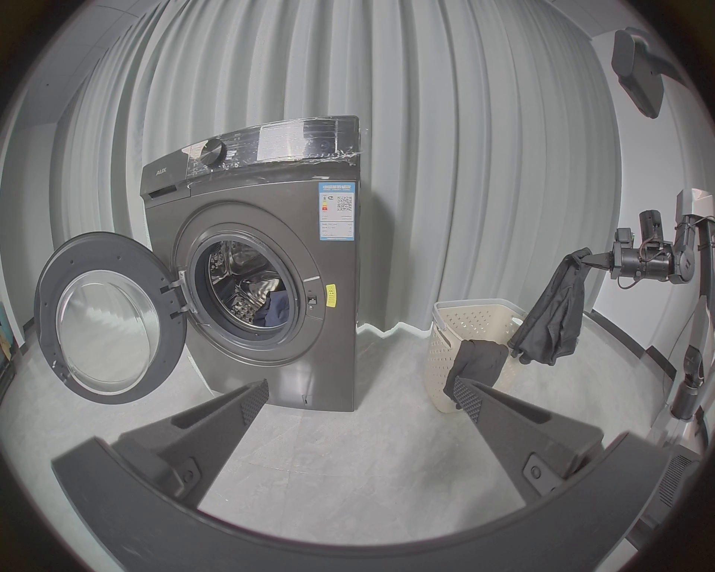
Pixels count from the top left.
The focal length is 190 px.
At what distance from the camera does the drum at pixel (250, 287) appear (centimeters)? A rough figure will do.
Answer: 77 centimetres
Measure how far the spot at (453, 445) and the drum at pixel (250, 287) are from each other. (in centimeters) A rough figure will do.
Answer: 99 centimetres
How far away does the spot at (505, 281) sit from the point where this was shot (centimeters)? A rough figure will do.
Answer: 101 centimetres
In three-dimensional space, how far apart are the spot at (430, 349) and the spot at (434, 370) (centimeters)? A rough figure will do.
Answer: 8 centimetres
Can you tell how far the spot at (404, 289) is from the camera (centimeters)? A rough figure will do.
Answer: 104 centimetres
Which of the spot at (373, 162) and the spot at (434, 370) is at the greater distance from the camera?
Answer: the spot at (373, 162)
